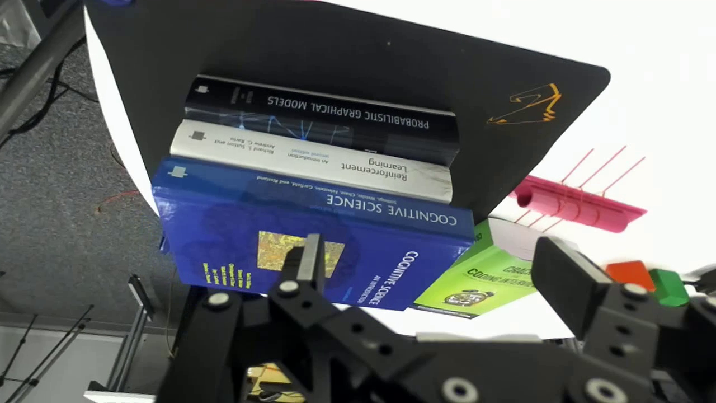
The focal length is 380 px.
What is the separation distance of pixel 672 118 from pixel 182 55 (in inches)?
18.14

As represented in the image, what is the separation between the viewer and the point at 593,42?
0.309 m

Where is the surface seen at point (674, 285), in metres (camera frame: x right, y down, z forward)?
(0.525, 0.138, 0.623)

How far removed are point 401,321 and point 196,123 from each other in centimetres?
67.9

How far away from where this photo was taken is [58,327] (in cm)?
339.7

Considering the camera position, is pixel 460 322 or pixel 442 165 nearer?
pixel 442 165

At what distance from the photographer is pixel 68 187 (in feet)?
5.858

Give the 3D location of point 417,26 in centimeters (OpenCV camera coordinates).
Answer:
(5.1, -13.7, 30.0)

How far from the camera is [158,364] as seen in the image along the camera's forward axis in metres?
3.338

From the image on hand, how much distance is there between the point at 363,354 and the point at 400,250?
0.261 m

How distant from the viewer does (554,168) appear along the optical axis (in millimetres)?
436

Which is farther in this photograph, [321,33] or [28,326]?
[28,326]

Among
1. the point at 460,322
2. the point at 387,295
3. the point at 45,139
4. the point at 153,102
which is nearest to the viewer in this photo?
the point at 153,102

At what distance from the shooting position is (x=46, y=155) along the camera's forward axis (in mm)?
1603

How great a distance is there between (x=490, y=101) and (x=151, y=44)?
30.1 cm

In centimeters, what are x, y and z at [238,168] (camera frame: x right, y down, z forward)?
(-9.3, -2.7, 31.3)

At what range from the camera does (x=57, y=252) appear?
2333 millimetres

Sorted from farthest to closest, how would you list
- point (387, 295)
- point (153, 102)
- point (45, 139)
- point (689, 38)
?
point (45, 139)
point (387, 295)
point (153, 102)
point (689, 38)

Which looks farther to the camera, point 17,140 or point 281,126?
point 17,140

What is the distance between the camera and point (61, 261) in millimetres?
2435

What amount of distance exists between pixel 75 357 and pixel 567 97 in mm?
4288

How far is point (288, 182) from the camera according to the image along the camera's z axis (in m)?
0.313

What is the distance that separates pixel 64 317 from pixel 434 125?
160.56 inches
